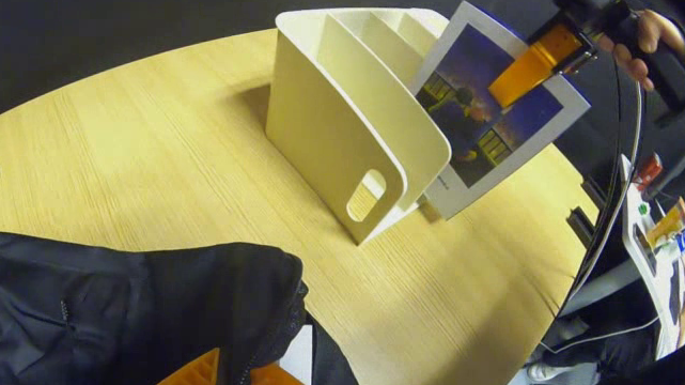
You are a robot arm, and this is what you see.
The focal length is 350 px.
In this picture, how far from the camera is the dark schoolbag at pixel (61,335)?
20.1 cm
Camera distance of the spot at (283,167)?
45.2 cm
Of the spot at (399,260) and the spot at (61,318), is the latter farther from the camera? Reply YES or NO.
NO
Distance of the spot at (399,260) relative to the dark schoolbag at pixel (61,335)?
39.0 cm
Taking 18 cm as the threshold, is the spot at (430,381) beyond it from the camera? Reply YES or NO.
YES
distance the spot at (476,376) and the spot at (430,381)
7.9 cm
